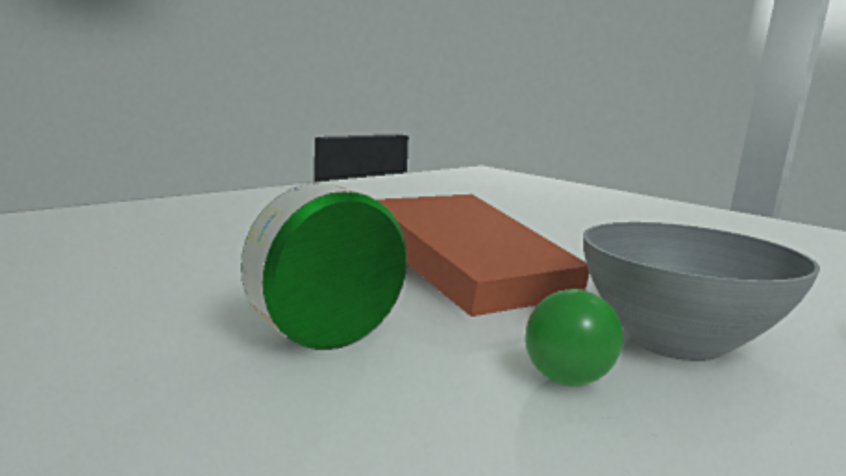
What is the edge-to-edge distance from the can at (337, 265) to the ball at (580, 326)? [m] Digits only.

0.074

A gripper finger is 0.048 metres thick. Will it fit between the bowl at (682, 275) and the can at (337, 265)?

Yep.

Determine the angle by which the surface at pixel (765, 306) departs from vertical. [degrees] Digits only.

22

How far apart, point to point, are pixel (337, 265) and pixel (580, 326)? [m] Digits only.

0.124

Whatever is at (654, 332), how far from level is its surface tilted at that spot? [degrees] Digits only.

49

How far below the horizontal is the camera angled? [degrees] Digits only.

14

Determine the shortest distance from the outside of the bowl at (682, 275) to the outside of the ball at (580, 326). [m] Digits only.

0.020

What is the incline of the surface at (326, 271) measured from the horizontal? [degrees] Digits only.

90

